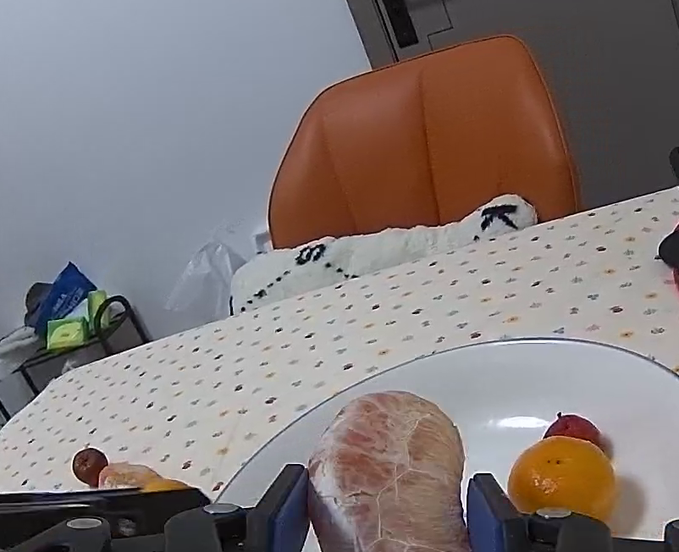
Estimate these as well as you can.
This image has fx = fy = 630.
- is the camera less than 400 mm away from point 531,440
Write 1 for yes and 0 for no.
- 1
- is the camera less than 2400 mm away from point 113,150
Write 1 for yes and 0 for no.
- 1
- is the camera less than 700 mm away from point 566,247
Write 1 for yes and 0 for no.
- 1
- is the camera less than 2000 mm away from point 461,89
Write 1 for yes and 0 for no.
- 1
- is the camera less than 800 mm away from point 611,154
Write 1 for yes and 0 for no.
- 0
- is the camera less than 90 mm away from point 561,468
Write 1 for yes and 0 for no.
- 0
